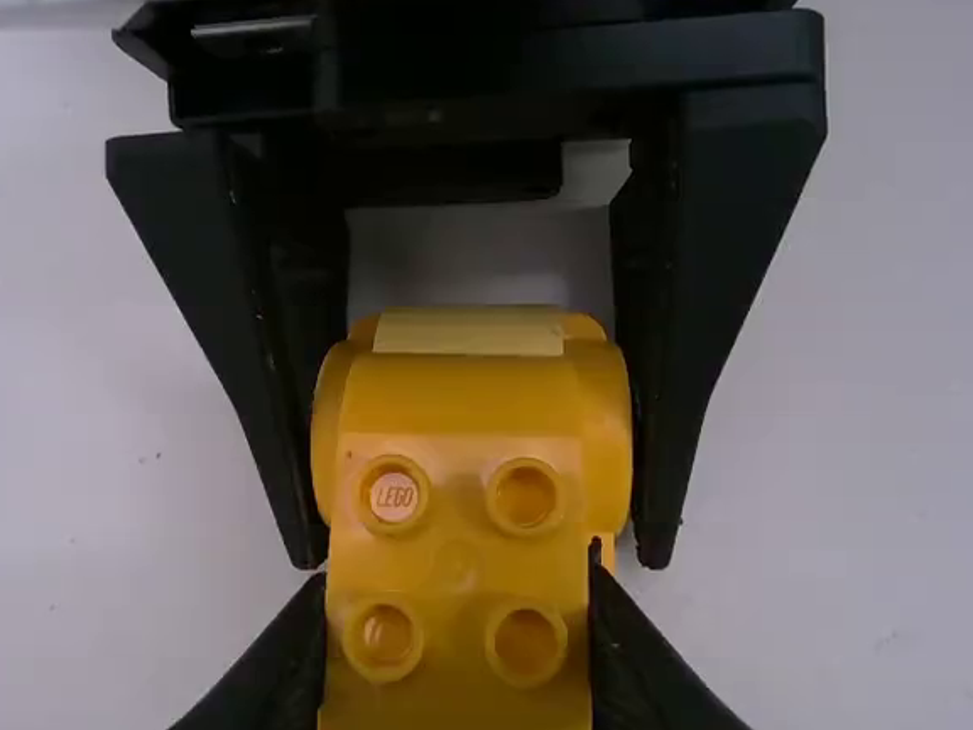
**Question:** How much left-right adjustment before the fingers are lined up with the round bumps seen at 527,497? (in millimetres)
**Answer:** right 9 mm

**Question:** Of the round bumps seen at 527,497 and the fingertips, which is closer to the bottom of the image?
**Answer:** the fingertips

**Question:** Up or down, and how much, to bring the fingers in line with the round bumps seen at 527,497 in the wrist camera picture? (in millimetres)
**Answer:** up 19 mm

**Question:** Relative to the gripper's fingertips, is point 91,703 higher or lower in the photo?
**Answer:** lower

